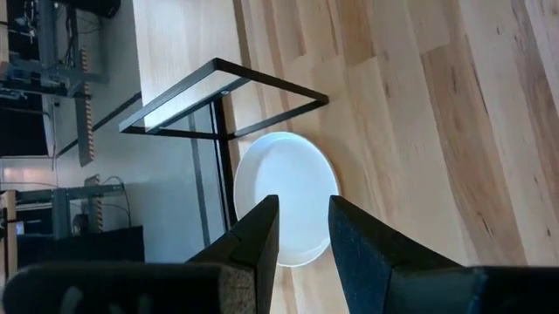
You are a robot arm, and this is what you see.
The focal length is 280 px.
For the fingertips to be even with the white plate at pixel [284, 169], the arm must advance 11.4 in.
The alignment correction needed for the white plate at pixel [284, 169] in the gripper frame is 0.3 in left and 4.0 in down.
